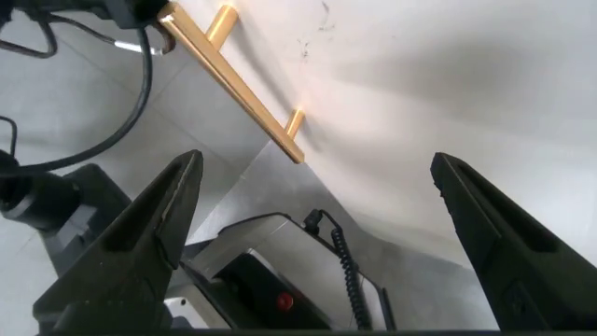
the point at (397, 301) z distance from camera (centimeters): 70
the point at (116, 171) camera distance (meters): 0.83
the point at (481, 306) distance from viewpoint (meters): 0.63
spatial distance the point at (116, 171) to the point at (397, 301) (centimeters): 80
